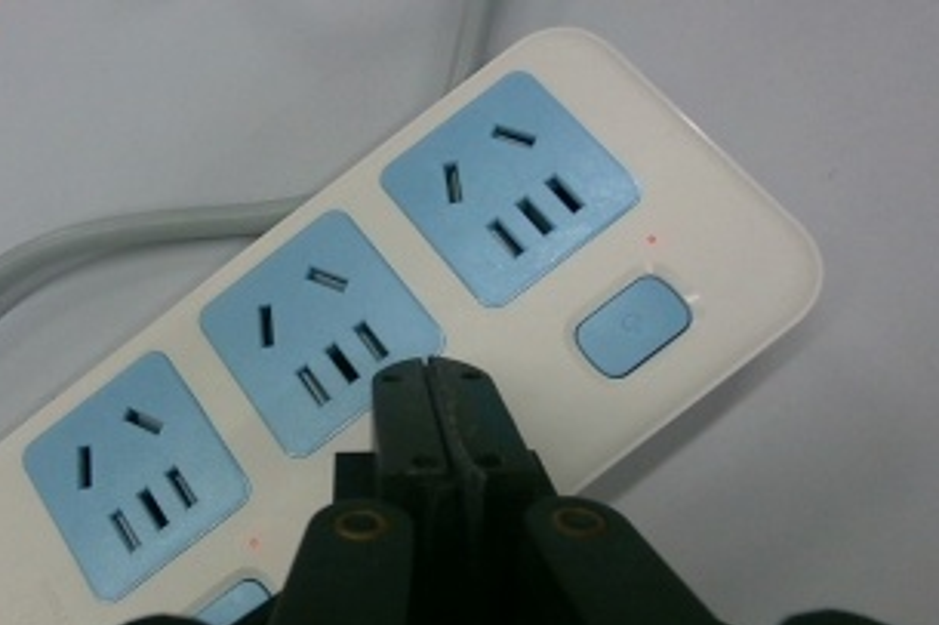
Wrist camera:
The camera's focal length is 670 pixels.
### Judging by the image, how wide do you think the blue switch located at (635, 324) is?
about 0.4 in

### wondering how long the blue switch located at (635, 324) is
about 0.7 in

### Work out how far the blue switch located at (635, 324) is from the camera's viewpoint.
about 4.3 in

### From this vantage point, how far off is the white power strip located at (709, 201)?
about 4.4 in

